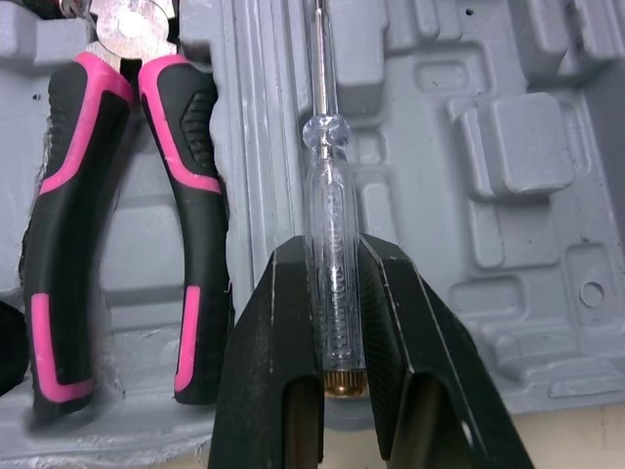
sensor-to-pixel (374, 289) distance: 0.08 m
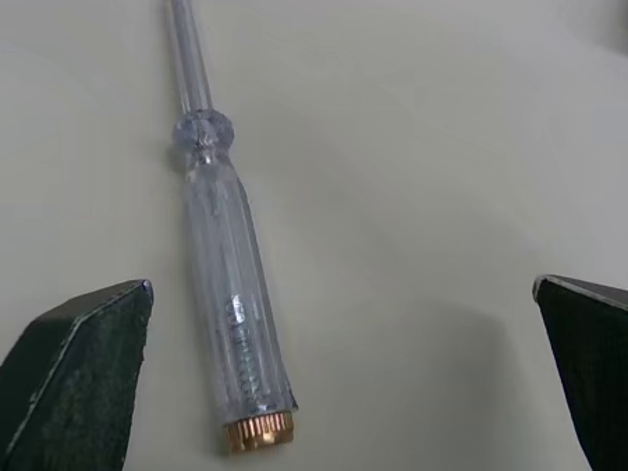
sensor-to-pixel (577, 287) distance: 0.09 m
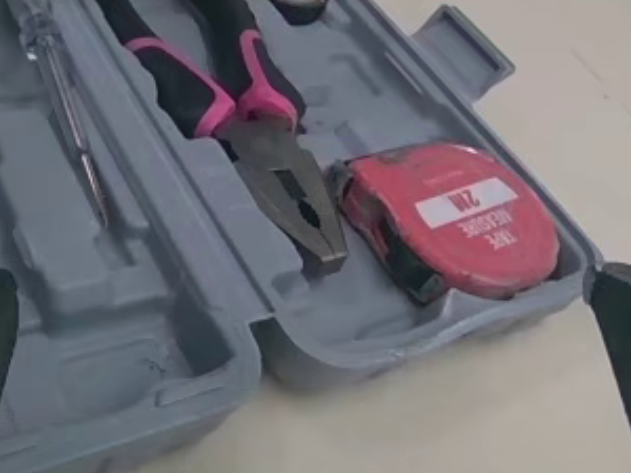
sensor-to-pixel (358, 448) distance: 0.22 m
